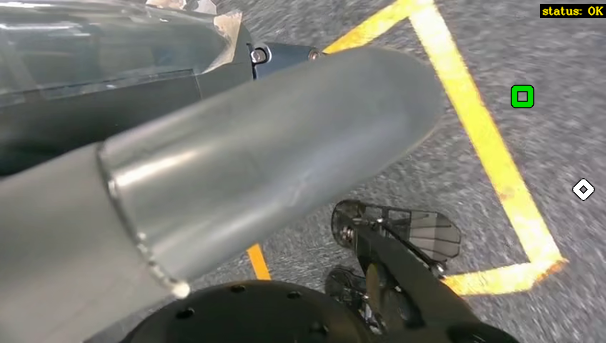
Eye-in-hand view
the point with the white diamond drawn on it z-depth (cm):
12.2
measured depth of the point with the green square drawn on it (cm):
12.8
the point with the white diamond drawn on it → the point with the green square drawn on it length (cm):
4.4
